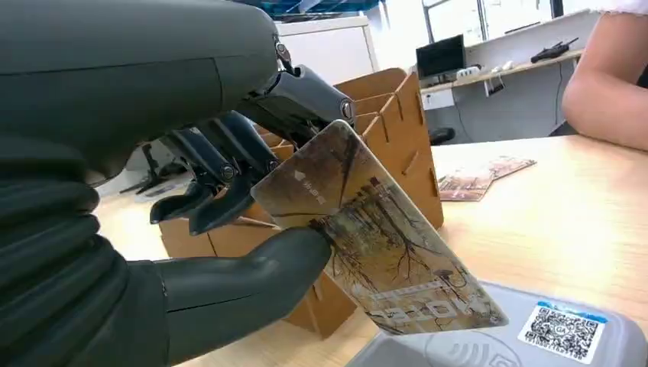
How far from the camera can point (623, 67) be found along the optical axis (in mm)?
435

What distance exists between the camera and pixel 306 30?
0.520 m

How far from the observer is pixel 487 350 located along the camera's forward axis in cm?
14.1

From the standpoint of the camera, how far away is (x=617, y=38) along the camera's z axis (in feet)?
1.418

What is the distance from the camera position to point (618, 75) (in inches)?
17.29

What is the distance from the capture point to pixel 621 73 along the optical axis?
438 mm

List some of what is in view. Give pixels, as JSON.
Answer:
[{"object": "QR sticker", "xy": [562, 331]}, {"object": "brown patterned card", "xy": [374, 245]}, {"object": "grey sensor", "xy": [528, 336]}]

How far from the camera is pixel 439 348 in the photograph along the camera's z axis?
0.150m
